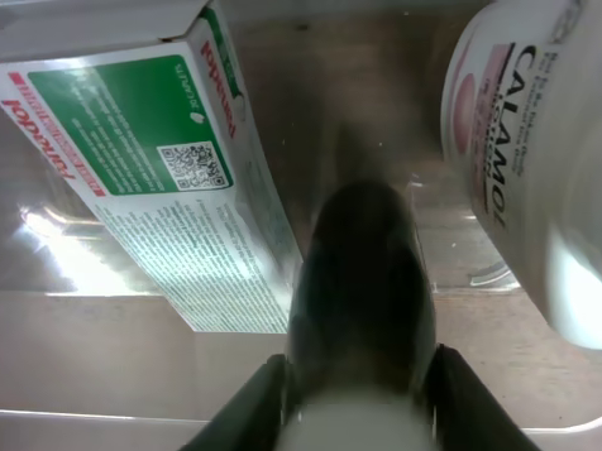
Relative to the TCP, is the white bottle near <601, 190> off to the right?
Yes.

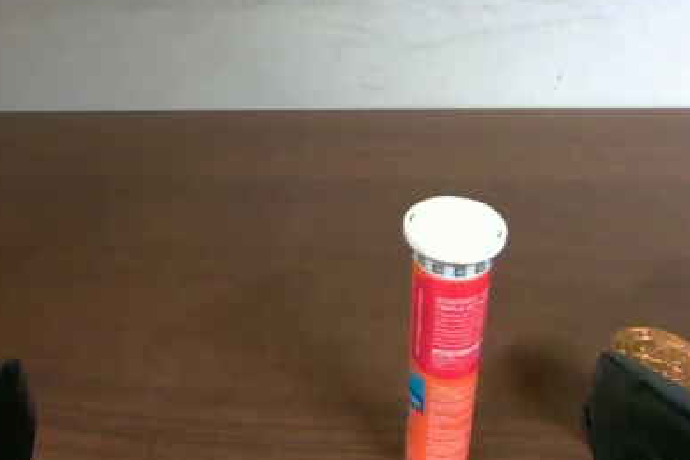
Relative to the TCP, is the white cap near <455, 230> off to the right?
Yes.

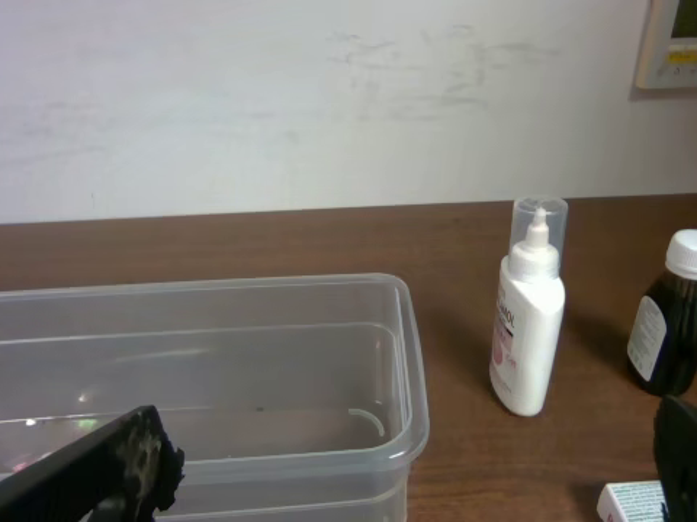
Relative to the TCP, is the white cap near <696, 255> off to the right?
Yes.

